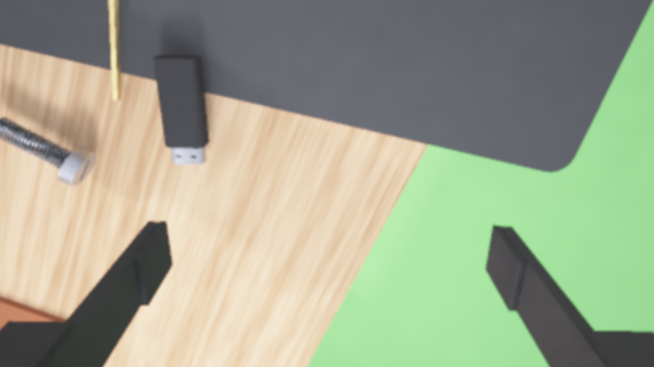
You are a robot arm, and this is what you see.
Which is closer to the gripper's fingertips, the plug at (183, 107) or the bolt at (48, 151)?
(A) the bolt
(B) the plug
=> (B)
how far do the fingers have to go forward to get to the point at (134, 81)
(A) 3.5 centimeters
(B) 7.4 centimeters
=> (B)
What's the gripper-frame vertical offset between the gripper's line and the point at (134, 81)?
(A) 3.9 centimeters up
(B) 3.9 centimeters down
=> (A)
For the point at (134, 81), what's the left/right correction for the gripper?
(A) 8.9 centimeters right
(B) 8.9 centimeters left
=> (B)
